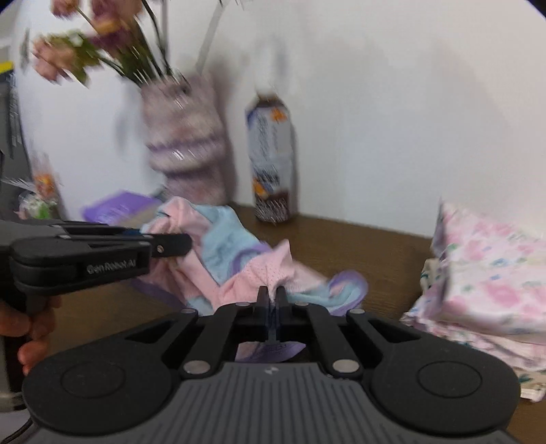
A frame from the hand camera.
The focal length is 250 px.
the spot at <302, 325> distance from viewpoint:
9.0 cm
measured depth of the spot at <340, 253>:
31.9 cm
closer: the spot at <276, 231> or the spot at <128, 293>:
The spot at <128, 293>
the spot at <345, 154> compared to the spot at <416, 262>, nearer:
The spot at <416, 262>
